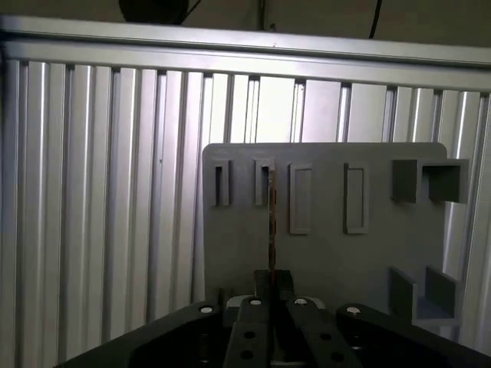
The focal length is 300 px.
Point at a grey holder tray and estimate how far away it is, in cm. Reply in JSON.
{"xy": [360, 206], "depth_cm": 24.9}
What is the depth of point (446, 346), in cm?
8.4
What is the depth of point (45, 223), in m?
0.267
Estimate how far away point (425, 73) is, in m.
0.256
